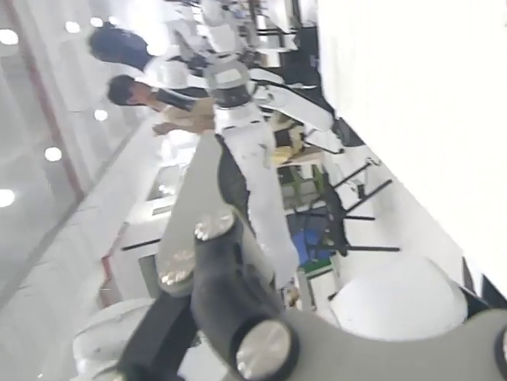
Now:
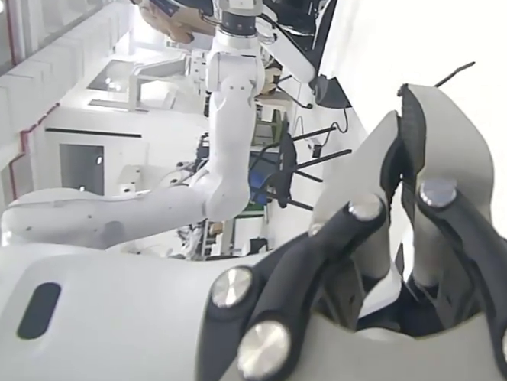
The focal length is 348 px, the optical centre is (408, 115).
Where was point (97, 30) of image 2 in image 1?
[140, 147]
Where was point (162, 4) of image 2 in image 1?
[179, 104]
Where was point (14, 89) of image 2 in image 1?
[86, 222]
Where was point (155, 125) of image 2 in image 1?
hidden
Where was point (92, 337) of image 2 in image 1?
out of view
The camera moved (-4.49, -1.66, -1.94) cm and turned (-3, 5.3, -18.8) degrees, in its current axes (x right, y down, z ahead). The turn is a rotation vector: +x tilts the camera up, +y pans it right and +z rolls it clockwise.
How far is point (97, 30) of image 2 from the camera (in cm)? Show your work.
Match in image 1: (140, 147)
Lens distortion: too large to triangulate
Depth by eye ≈ 487.0 cm
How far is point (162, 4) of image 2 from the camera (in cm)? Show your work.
Match in image 1: (179, 104)
Lens distortion: too large to triangulate
Depth by eye ≈ 182.9 cm
